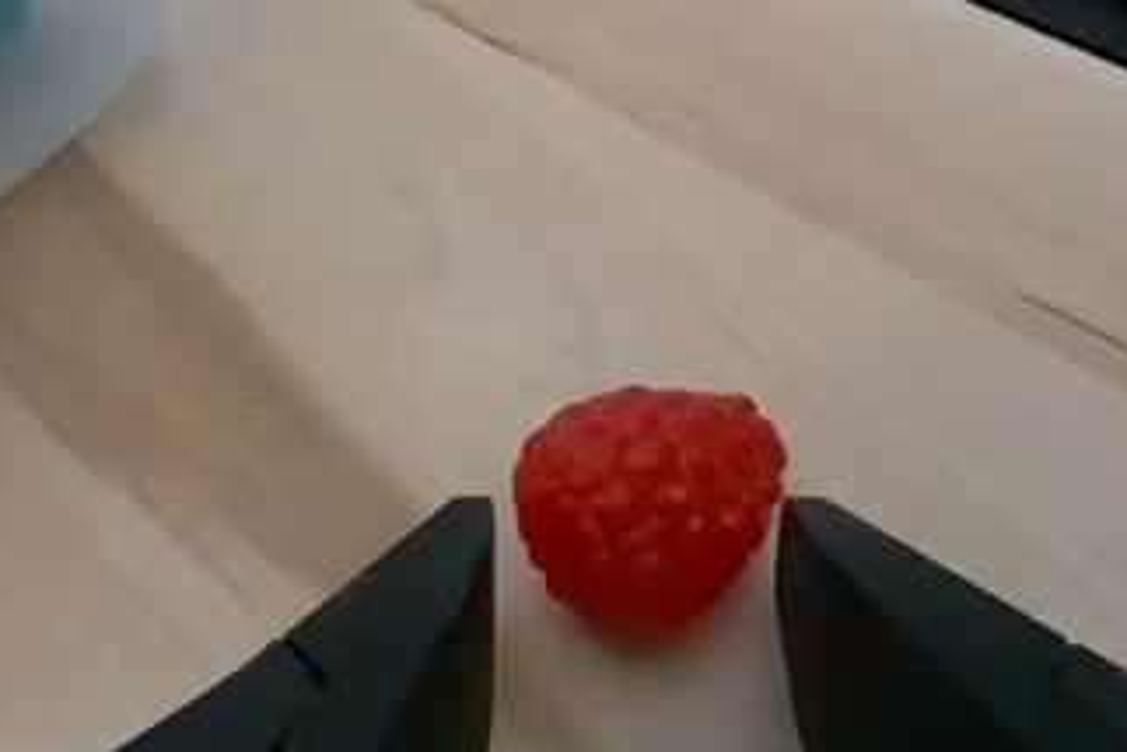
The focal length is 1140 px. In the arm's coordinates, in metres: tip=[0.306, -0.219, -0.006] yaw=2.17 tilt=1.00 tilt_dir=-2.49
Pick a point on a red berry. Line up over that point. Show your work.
Red berry: pixel (645, 505)
Going straight down, the gripper lands at: (658, 556)
Error right in the image ≈ 0.000 m
Error up in the image ≈ 0.001 m
Image right, in the arm's axes = (cos(yaw), sin(yaw)) = (cos(2.17), sin(2.17)) = (-0.564, 0.826)
Image up, in the arm's axes = (-sin(yaw), cos(yaw)) = (-0.826, -0.564)
Move = error right × image right + error up × image up = 0.000 × (-0.564, 0.826) + 0.001 × (-0.826, -0.564) = (-0.001, -0.001) m
Goal = tip + move = (0.306, -0.219) + (-0.001, -0.001) = (0.305, -0.220) m
Length of the move = √((-0.001)² + (-0.001)²) = 0.001 m
Lined up to begin with (within 0.02 m)? 0.001 < 0.02, so yes
